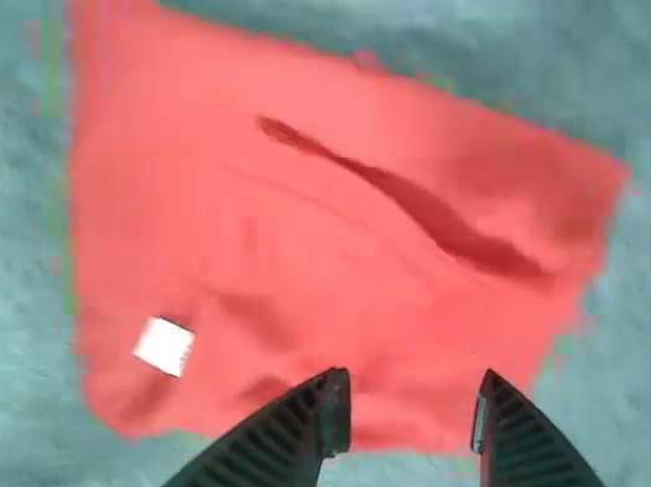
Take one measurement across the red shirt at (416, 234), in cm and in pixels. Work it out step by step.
Real size: about 19.0 cm
Edge pixels: (70, 213), (604, 246)
Apparent size = sqrt((604 - 70)^2 + (246 - 213)^2) = 535 px
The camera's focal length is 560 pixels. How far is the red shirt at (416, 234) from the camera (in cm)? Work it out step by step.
Distance = focal length * real size / apparent size = 560 * 19.0 / 535 = 19.9 cm
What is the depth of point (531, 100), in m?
0.18
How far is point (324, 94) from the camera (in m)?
0.18
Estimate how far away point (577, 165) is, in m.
0.19
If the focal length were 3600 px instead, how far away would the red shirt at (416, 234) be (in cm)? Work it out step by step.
Distance = focal length * real size / apparent size = 3600 * 19.0 / 535 = 127.9 cm
